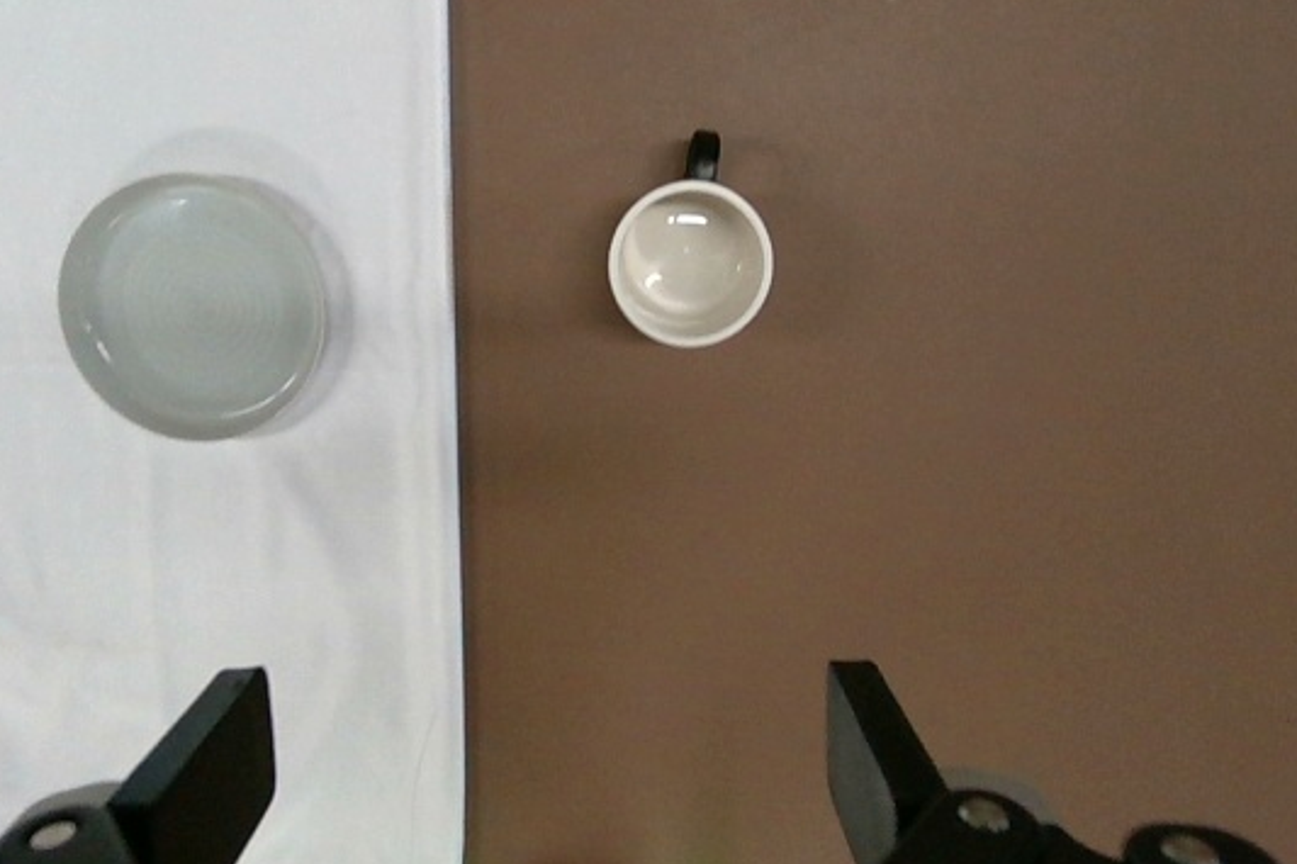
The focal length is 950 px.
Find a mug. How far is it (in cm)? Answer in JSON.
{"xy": [689, 261], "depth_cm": 62.7}
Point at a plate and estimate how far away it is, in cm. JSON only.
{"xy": [193, 283], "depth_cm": 64.3}
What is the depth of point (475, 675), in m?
0.687
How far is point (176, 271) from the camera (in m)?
0.642
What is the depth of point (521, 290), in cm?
64.1
